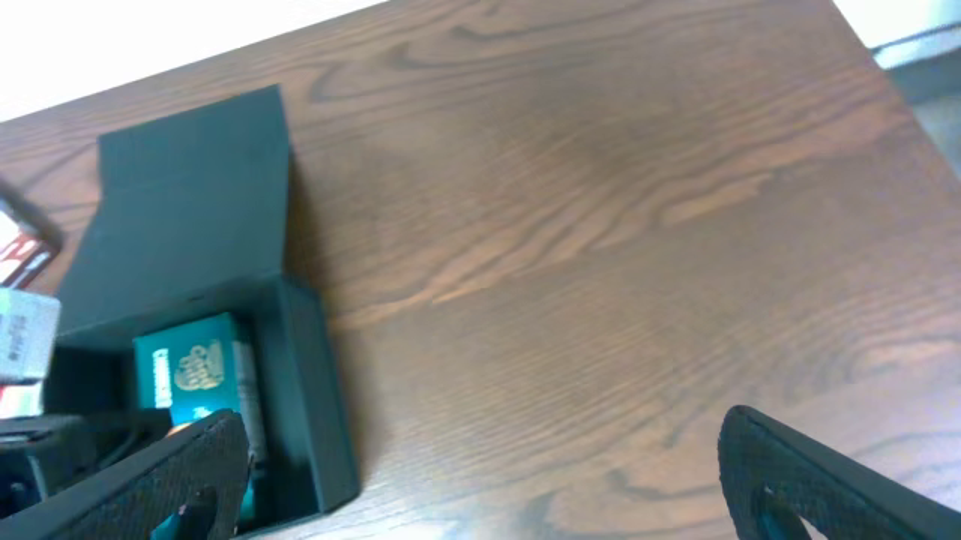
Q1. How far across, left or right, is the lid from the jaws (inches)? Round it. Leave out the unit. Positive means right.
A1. -10

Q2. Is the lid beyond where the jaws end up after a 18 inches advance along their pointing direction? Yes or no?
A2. No

